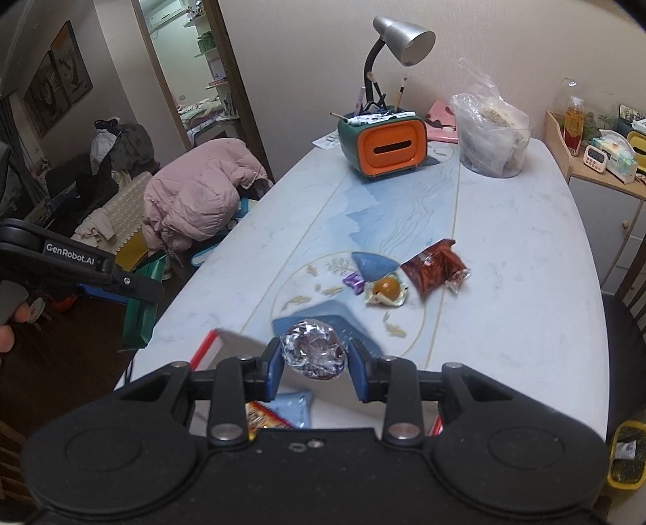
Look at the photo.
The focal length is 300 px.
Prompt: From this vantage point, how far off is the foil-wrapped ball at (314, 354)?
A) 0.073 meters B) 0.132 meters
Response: B) 0.132 meters

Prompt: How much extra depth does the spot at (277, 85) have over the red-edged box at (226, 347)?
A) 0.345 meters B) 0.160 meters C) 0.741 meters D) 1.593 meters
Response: C) 0.741 meters

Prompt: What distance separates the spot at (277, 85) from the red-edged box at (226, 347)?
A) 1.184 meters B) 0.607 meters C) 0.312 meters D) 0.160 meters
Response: A) 1.184 meters

